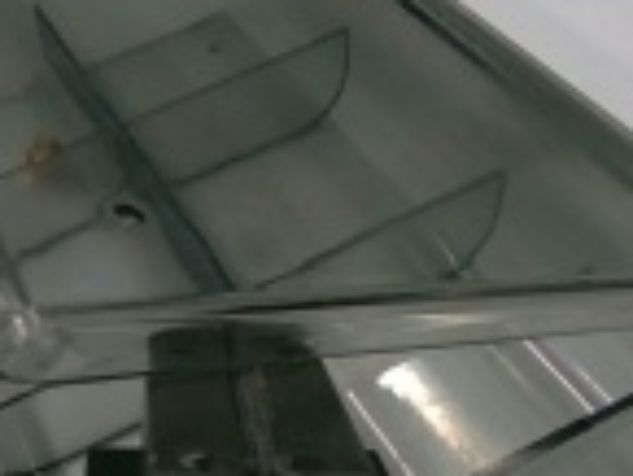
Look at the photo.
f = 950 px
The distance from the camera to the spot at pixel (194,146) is 9.2 inches.
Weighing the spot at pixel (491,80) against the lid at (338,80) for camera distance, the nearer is the spot at pixel (491,80).
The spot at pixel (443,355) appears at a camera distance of 7.9 inches.
